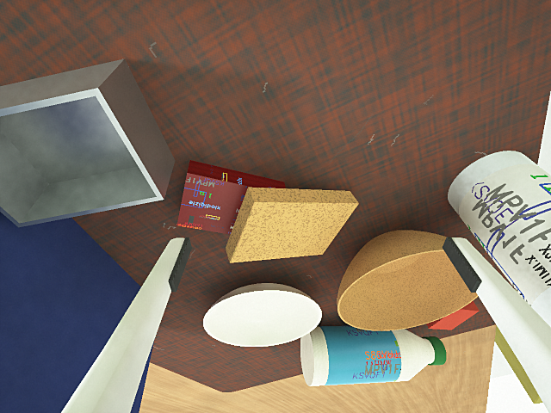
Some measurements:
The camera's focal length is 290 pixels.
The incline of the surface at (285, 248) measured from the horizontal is 16°.
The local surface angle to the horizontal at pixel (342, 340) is 83°.
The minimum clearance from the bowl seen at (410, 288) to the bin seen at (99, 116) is 13.3cm.
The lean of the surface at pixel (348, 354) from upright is 22°.
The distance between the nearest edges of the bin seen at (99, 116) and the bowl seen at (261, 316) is 11.7cm.
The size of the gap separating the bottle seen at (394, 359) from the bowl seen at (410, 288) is 6.0cm.
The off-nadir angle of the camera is 43°.
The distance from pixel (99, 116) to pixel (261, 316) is 23.3cm.
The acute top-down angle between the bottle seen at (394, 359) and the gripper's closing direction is 9°.
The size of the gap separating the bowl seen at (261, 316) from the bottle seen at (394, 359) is 1.2cm.
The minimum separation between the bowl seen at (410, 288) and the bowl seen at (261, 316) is 2.3cm.
